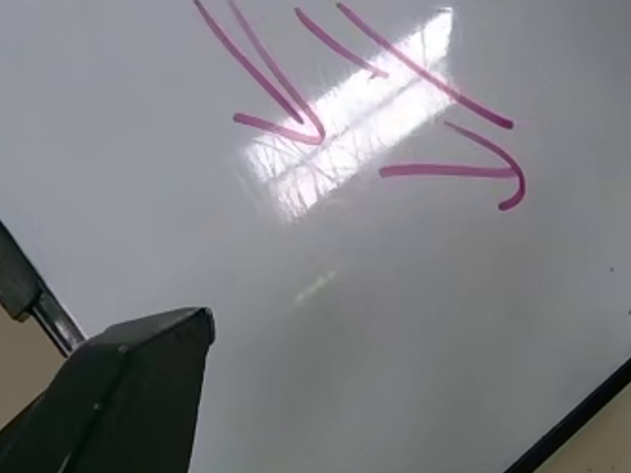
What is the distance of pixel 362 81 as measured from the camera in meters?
0.183

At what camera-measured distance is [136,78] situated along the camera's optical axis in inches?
6.78

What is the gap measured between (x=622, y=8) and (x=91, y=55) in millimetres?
142

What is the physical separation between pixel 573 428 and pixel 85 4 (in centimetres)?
15.1

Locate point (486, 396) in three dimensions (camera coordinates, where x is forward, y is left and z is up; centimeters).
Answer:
(17.3, -4.1, -3.8)

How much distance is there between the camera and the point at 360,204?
0.580 feet

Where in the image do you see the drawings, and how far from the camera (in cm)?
(364, 78), 18.3 cm

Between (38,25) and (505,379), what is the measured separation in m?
0.133

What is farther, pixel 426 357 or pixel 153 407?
pixel 426 357

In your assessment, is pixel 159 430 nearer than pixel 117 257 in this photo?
Yes

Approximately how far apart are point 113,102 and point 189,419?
0.312 ft

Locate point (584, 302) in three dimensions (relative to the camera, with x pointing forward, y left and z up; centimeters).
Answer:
(18.3, -6.9, -1.7)

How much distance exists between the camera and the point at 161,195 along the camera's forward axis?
0.168 meters

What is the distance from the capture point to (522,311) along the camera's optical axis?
17.9 cm

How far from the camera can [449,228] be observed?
180mm

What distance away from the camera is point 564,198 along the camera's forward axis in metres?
0.187

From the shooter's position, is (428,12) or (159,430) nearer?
(159,430)

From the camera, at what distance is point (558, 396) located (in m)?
0.176
